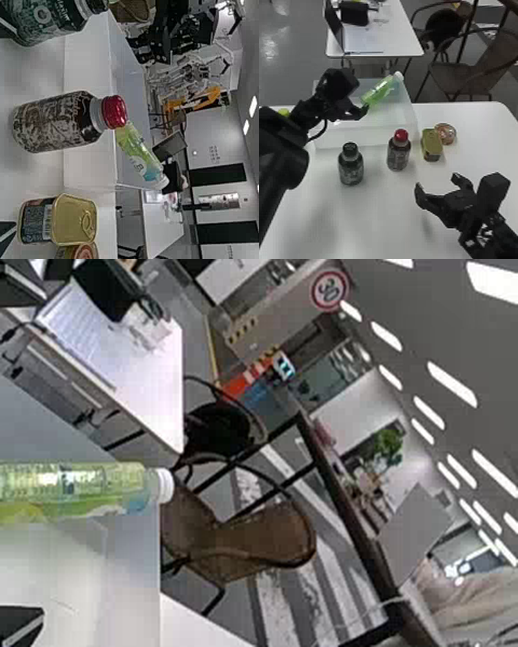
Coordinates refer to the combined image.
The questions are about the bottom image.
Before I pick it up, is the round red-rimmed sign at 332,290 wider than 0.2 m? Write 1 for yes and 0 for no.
1
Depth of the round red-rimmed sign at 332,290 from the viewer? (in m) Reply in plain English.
The round red-rimmed sign at 332,290 sits about 4.44 m away.
